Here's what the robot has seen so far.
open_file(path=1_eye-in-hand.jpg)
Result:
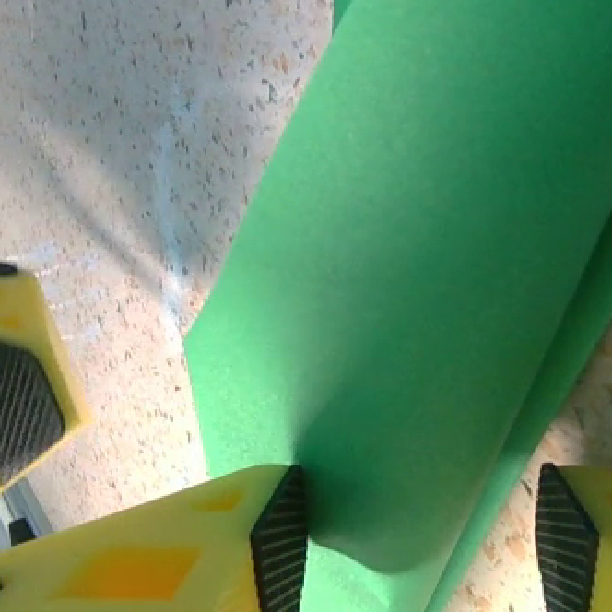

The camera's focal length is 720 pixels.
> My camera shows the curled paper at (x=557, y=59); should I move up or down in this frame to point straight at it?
up
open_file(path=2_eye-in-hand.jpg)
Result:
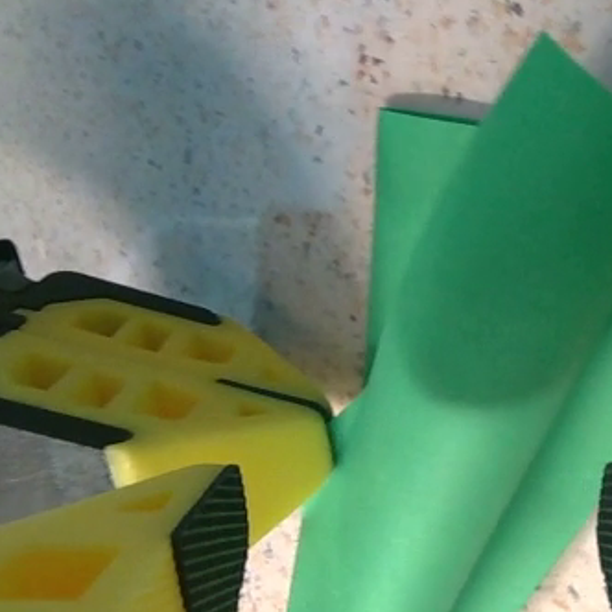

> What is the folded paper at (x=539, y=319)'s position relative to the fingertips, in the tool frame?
1.6 cm right, 1.8 cm up, 1.4 cm forward
